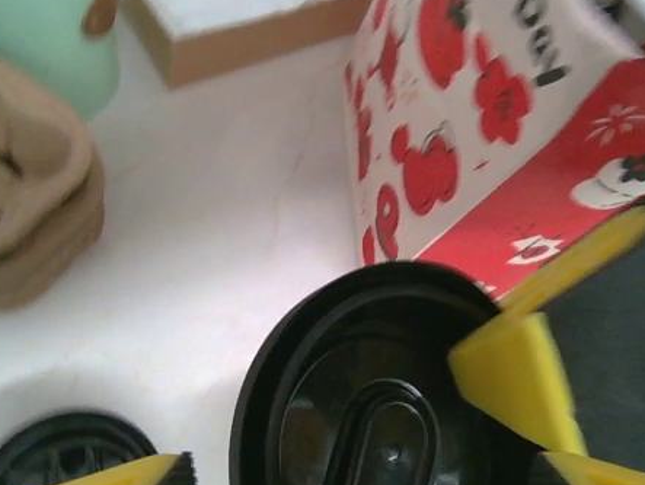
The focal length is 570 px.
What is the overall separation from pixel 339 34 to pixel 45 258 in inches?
13.06

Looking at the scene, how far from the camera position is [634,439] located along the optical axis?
11.6 cm

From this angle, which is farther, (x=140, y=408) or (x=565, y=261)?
(x=140, y=408)

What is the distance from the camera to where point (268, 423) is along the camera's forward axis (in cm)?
12.5

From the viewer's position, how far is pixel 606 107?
22.4cm

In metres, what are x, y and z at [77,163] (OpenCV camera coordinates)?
(-0.120, -0.038, 0.288)

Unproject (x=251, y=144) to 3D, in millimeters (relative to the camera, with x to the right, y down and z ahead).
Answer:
(-55, -75, 453)

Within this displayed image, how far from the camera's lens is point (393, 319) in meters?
0.150

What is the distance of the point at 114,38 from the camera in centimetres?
39.5

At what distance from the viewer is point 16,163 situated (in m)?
0.318

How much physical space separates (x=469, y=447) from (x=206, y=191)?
1.035 ft

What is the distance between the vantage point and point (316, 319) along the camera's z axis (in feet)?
0.439

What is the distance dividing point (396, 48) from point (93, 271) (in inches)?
9.45

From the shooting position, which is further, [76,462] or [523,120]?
[76,462]

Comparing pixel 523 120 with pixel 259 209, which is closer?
pixel 523 120

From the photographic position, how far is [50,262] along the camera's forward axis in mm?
305

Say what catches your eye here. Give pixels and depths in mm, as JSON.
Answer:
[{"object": "black lid", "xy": [380, 481], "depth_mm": 142}]

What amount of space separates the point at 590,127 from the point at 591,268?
0.137 m
